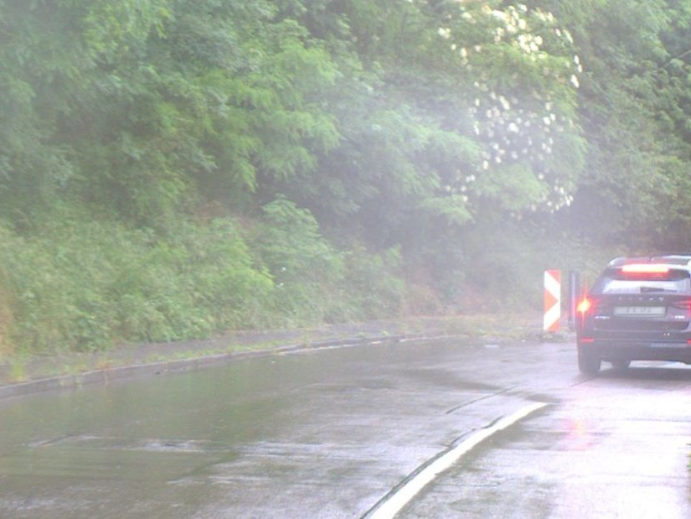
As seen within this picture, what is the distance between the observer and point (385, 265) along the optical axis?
48383mm

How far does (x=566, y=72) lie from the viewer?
5230cm

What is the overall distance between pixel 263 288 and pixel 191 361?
6653 mm

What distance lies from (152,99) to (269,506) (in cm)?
2440

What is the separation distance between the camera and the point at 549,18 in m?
53.7

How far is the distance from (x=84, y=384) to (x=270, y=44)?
1721 cm

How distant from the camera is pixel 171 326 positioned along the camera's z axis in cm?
3845

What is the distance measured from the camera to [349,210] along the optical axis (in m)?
48.6

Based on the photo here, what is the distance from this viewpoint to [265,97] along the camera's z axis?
152 ft

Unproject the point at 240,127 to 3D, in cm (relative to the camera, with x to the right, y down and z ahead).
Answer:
(-166, -207, 4566)

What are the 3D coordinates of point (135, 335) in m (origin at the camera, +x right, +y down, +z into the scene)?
(-2.73, 0.98, 37.25)

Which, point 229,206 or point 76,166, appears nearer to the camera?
point 76,166

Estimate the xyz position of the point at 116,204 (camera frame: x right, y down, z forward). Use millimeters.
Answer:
(-3303, -788, 41348)

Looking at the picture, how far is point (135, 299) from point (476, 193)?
14068 millimetres

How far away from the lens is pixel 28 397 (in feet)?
93.5

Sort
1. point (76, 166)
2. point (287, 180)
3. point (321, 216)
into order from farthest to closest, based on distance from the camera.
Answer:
point (287, 180) → point (321, 216) → point (76, 166)

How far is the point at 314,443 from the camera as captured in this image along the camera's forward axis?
77.0 feet

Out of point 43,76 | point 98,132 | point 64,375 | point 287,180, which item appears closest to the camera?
point 64,375

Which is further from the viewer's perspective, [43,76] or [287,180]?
[287,180]

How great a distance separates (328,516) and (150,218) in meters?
24.7

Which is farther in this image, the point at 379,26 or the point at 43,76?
the point at 379,26

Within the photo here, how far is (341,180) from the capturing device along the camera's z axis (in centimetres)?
4815

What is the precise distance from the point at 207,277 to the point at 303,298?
12.1ft
